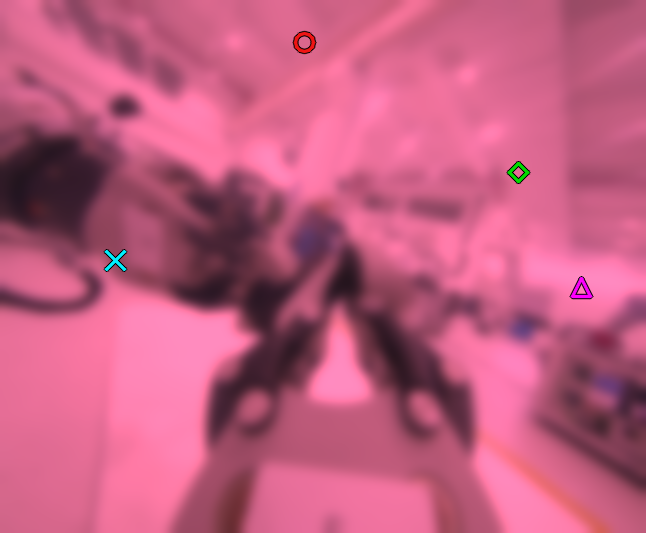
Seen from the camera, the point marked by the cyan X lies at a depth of 0.13 metres.
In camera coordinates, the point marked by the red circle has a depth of 5.02 metres.
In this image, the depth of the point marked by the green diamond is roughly 5.00 metres.
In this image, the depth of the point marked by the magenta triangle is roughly 6.07 metres.
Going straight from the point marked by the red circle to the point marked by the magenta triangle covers 9.29 metres.
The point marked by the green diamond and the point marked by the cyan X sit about 6.56 metres from each other.
